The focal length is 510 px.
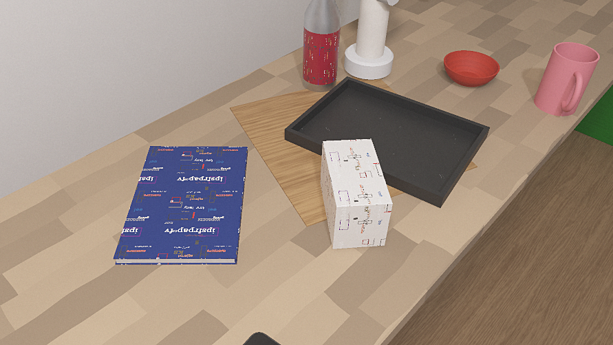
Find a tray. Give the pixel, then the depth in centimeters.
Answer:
[398,135], 80.2 centimeters

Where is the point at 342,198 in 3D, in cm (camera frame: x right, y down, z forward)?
(4.2, 3.0, 58.9)

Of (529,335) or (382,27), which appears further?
(529,335)

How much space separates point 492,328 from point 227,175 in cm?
118.1

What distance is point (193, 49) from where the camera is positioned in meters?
1.153

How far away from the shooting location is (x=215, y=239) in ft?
2.050

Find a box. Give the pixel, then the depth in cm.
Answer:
[354,194], 59.4 cm

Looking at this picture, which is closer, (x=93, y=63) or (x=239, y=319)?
(x=239, y=319)

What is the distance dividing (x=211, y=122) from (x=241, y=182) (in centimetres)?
16.8

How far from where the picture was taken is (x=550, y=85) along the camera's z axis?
843mm

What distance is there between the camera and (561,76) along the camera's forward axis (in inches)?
32.35

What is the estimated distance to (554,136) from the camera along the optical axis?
819 millimetres

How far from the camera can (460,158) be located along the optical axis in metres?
0.764

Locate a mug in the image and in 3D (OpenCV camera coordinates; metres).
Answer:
(565, 78), at (0.420, -0.151, 0.819)

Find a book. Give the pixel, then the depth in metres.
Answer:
[186,207], 0.664 metres

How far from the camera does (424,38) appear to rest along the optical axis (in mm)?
1064

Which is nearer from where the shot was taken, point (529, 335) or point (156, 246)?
point (156, 246)

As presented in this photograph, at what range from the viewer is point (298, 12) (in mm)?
1366

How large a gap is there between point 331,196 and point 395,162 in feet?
0.592

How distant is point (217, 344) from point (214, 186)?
0.230m

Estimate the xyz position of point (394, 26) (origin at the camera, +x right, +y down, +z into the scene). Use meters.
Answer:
(0.192, -0.317, 1.101)
